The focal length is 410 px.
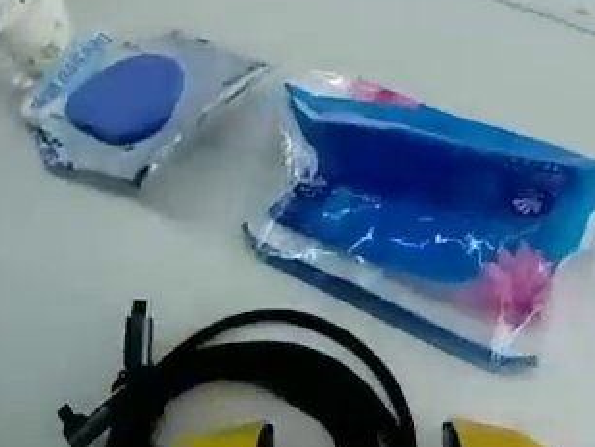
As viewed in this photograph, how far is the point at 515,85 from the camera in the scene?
0.207 meters

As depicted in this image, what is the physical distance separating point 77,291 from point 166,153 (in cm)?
7.9

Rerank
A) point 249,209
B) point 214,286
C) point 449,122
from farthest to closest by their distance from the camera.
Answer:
point 249,209
point 214,286
point 449,122

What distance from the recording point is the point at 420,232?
0.488ft

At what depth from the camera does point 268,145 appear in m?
0.207

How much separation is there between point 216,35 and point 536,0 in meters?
0.273

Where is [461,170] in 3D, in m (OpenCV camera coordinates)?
(0.058, -0.020, 0.137)

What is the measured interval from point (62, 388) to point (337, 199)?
148 mm

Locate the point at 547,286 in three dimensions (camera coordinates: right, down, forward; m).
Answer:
(0.090, 0.022, 0.126)

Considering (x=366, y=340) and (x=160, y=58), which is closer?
(x=366, y=340)

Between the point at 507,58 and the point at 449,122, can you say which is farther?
the point at 507,58

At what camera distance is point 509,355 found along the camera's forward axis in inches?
4.86

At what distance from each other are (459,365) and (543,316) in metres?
0.039

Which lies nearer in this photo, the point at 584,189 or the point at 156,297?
the point at 584,189

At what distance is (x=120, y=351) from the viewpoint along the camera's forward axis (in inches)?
6.07

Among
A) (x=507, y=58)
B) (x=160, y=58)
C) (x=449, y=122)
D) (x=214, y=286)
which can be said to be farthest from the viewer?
(x=160, y=58)

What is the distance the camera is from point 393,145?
14.7cm

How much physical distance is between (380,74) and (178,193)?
134 millimetres

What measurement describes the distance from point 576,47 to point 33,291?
1.254 ft

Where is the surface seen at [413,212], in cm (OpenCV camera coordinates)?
(4.4, -0.4, 15.3)

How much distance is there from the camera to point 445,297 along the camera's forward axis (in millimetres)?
137

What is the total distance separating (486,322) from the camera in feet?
0.431

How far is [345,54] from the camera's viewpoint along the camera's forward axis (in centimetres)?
24.7
